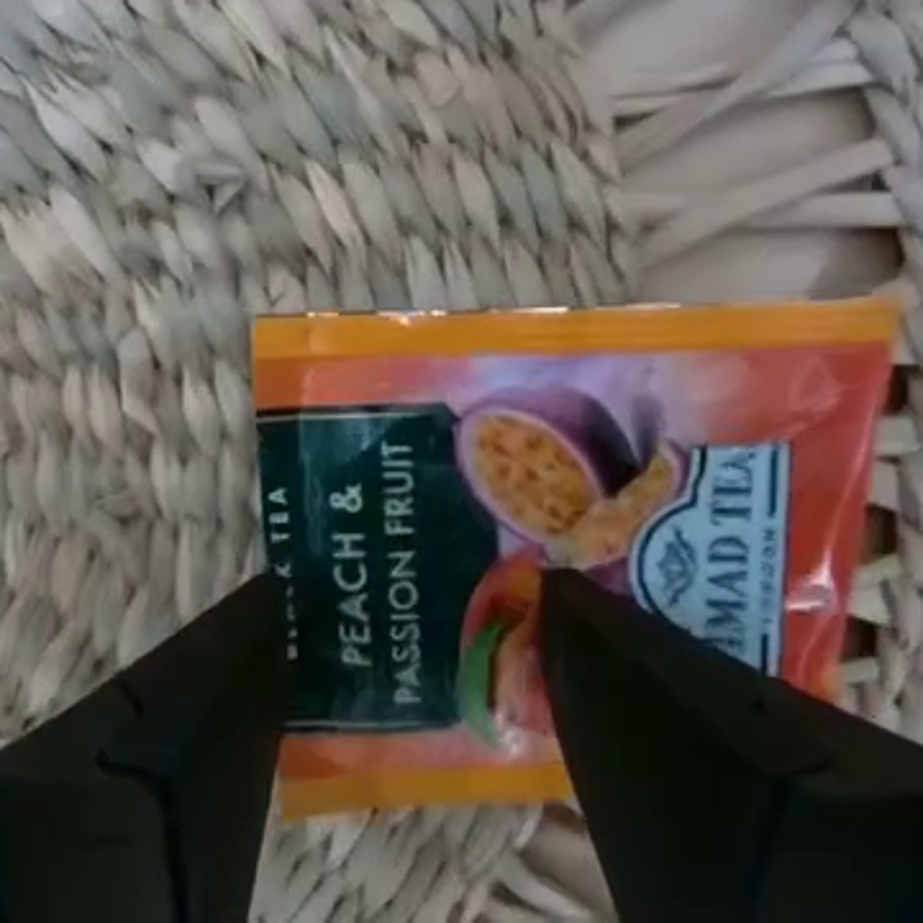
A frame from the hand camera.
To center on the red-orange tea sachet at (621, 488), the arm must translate right.
